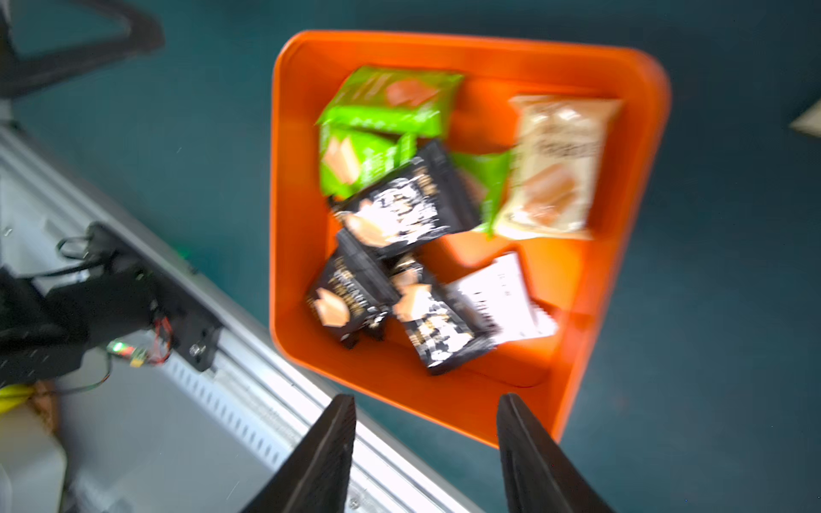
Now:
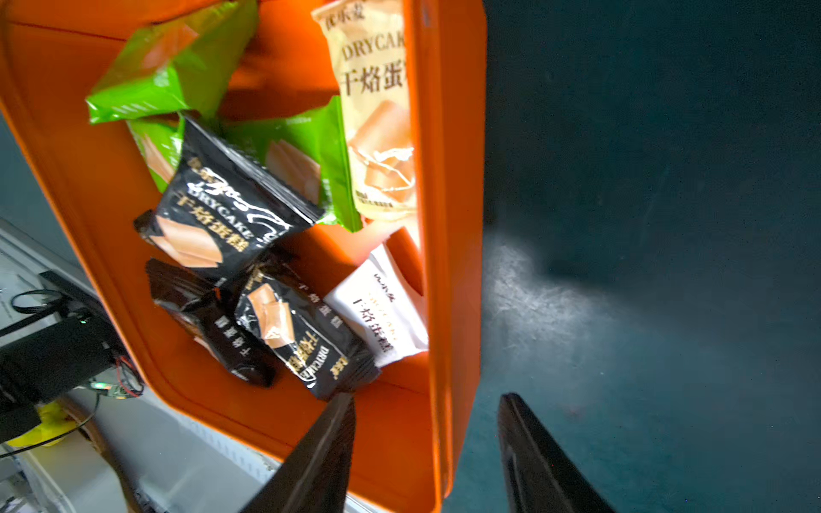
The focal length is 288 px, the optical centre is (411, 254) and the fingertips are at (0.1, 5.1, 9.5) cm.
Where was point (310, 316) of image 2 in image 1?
[442, 298]
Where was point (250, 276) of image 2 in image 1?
[399, 260]
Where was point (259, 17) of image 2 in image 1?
[464, 87]
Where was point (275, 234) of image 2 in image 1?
[445, 231]
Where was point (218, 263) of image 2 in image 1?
[390, 244]
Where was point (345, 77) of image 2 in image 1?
[536, 142]
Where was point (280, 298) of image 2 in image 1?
[422, 281]
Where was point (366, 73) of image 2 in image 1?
[552, 143]
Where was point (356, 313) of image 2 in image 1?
[473, 302]
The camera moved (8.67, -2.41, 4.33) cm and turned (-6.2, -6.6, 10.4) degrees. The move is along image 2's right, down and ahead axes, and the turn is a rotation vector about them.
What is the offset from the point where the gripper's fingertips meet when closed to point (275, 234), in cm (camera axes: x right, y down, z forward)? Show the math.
In image 1: (445, 231)
Lens distortion: small
Corrected for the turn = (445, 231) rotated by (6.2, 6.6, -10.4) degrees = (472, 190)
Parallax in x = 472 - 275 = 197 px
Pixels from centre = 472 - 411 = 61 px
Depth = (focal length * move right - pixels from centre * move ahead) / parallax = (288 * 8.67 - 61 * 4.33) / 197 = (2496.96 - 264.13) / 197 = 2232.83 / 197 = 11.3 cm
Right of the camera = (x - centre x) * depth / focal length = (275 - 411) * 11.3 / 288 = -5.3 cm
Down from the camera = (y - centre y) * depth / focal length = (234 - 254) * 11.3 / 288 = -0.8 cm
Offset = (right, down, depth) - fingertips = (-5.3, -0.8, 11.3) - (0.1, 5.1, 9.5) = (-5.4, -5.9, 1.8) cm
Between the fingers? no
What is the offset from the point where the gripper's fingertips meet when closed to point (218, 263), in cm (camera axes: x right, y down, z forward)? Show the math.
In image 1: (390, 244)
Lens distortion: small
Corrected for the turn = (390, 244) rotated by (6.2, 6.6, -10.4) degrees = (419, 214)
Parallax in x = 419 - 218 = 201 px
Pixels from centre = 419 - 411 = 8 px
Depth = (focal length * move right - pixels from centre * move ahead) / parallax = (288 * 8.67 - 8 * 4.33) / 201 = (2496.96 - 34.64) / 201 = 2462.32 / 201 = 12.3 cm
Right of the camera = (x - centre x) * depth / focal length = (218 - 411) * 12.3 / 288 = -8.2 cm
Down from the camera = (y - centre y) * depth / focal length = (263 - 254) * 12.3 / 288 = 0.4 cm
Offset = (right, down, depth) - fingertips = (-8.2, 0.4, 12.3) - (0.1, 5.1, 9.5) = (-8.3, -4.7, 2.8) cm
Between the fingers? no
